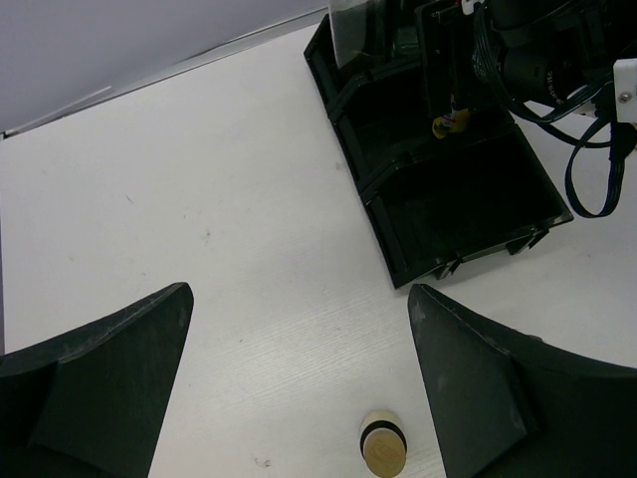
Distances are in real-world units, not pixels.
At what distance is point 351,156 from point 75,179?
1.327 feet

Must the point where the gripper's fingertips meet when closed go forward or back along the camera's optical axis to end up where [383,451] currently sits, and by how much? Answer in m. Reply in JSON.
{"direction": "forward", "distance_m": 0.107}

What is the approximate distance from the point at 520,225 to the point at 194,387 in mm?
407

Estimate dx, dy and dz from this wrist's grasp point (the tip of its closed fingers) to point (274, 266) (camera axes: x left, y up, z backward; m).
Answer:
(0.043, -0.009, -0.323)

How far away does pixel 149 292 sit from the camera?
483 millimetres

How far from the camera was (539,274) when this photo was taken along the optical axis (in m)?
0.427

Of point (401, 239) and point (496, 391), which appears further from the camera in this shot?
point (401, 239)

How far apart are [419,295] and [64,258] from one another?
0.532 meters

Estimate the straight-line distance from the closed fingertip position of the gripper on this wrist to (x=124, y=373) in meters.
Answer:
0.068

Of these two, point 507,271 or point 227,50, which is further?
point 227,50

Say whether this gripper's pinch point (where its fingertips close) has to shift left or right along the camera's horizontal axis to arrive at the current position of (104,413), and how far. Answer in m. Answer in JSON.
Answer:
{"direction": "left", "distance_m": 0.043}

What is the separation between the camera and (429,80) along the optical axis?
0.354 metres

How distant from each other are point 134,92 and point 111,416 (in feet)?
2.076

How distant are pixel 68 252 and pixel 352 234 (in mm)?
382

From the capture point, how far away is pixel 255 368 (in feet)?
1.419

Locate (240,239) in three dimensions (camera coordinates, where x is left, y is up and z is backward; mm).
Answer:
(93, 7, -492)

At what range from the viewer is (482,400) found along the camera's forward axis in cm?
8.5

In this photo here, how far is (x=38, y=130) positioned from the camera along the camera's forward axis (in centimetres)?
60.7

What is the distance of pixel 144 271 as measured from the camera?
49.4 centimetres

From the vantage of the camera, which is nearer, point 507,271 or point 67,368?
point 67,368

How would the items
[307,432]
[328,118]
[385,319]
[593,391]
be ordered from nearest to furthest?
[593,391], [307,432], [385,319], [328,118]

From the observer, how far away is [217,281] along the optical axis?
1.561 feet

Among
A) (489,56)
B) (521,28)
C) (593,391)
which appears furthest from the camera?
(489,56)

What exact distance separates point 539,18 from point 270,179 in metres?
0.349

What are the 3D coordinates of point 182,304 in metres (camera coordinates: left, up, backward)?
(0.047, -0.021, -0.140)

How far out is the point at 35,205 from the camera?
55.5 cm

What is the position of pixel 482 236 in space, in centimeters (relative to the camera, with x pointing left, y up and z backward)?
(-19.4, 1.0, -44.8)
